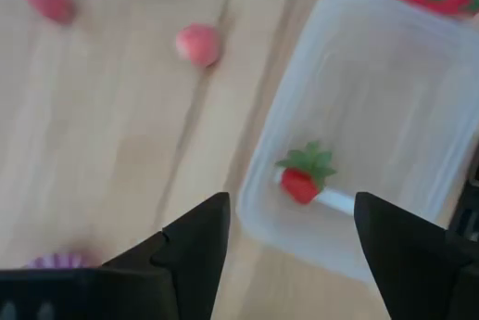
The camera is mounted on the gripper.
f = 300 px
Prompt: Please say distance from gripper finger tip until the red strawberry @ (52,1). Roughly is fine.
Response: Approx. 10 inches.

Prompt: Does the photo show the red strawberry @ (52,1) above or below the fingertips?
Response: Above.

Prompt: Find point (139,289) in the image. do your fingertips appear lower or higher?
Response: Higher.

